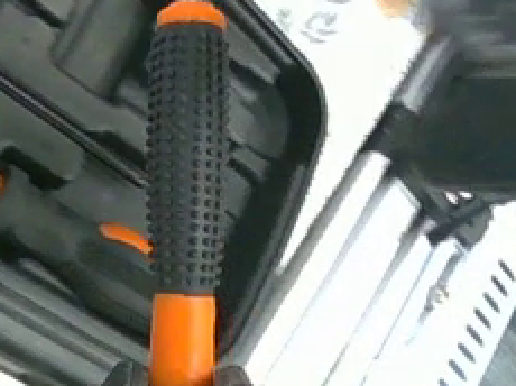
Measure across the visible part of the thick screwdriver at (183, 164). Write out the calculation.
Physical size: about 1.2 cm
Edge pixels: (149, 164), (223, 165)
Size in the image = sqrt((223 - 149)^2 + (165 - 164)^2) = 74 px
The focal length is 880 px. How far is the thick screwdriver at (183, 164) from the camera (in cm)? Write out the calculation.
Depth = focal length * physical size / size in the image = 880 * 1.2 / 74 = 14.3 cm
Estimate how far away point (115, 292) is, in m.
0.304
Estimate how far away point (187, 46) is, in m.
0.134
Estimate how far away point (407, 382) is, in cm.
42.9
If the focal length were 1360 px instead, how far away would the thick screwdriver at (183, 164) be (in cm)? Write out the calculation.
Depth = focal length * physical size / size in the image = 1360 * 1.2 / 74 = 22.1 cm
